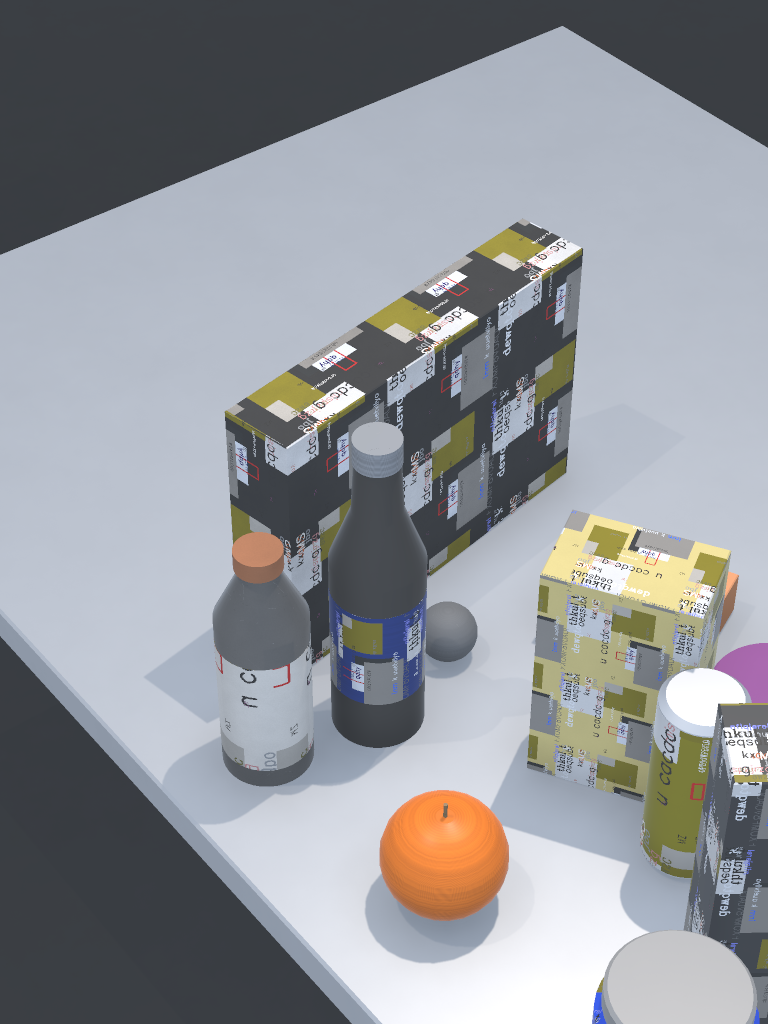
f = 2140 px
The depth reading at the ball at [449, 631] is 1.4 m.
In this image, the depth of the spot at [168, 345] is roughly 1.7 m.
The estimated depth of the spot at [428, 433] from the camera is 1.4 m.
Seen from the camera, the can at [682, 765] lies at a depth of 1.2 m.
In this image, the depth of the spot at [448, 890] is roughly 1.2 m.
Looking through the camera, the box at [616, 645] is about 1.2 m away.
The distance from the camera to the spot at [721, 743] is 1.1 m.
